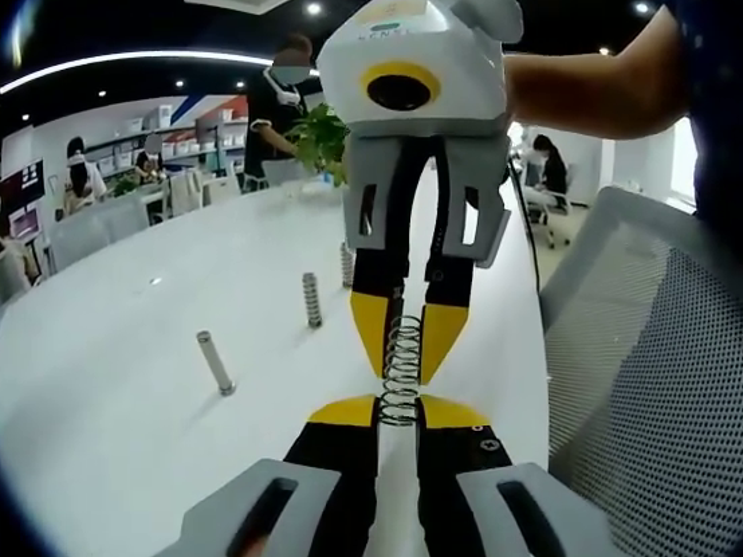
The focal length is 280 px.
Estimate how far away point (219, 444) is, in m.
0.138
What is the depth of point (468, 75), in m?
0.081
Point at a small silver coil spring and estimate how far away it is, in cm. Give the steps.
Position in the image: (398, 367)
Opposite edges: (384, 369), (419, 373)
Size in pixels = √((419 - 384)² + (373 - 369)²) = 35 px
Real size ≈ 1.9 cm
Distance from the camera = focal length × real size / size in pixels = 280 × 1.9 / 35 = 15.2 cm
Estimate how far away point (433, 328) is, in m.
0.132
